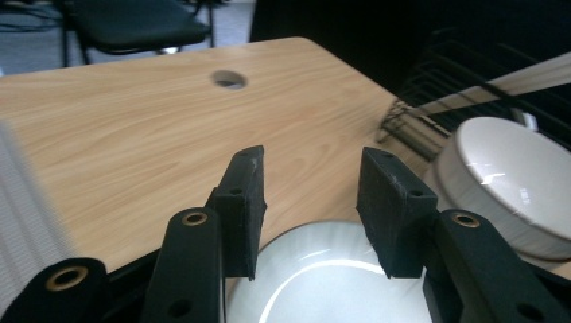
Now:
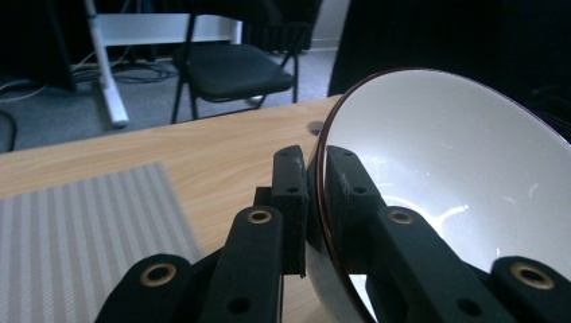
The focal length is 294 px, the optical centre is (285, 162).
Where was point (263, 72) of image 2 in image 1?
[172, 20]
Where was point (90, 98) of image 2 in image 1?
out of view
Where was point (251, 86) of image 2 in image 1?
[158, 36]
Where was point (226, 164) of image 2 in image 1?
[105, 121]
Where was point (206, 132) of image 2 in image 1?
[78, 83]
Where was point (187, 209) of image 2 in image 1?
[45, 178]
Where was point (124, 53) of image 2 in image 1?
out of view
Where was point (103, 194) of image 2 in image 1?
out of view
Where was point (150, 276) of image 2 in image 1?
on the gripper
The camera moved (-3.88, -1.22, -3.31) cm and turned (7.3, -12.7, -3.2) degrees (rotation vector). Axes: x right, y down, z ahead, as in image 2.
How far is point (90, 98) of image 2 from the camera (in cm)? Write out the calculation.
In image 1: out of view, so can't triangulate
Estimated depth ≈ 153.0 cm
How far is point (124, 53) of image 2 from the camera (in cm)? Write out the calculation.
In image 1: out of view, so can't triangulate
Estimated depth ≈ 174.0 cm
